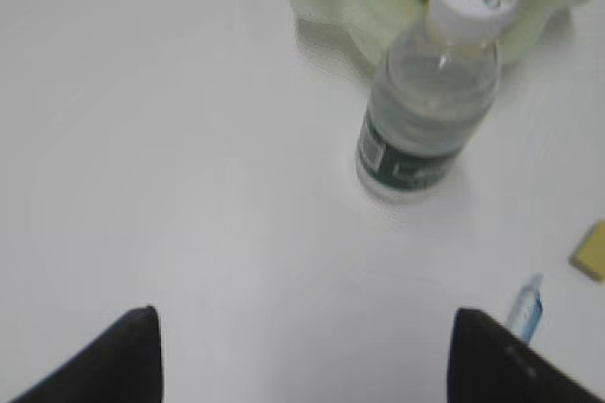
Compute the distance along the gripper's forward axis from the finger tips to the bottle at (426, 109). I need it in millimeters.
165
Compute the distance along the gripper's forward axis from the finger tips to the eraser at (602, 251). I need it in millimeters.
212
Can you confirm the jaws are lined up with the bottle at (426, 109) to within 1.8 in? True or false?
false
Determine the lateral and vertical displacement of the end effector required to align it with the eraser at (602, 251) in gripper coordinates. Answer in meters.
right: 0.180, down: 0.083
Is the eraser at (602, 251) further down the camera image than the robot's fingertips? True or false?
false
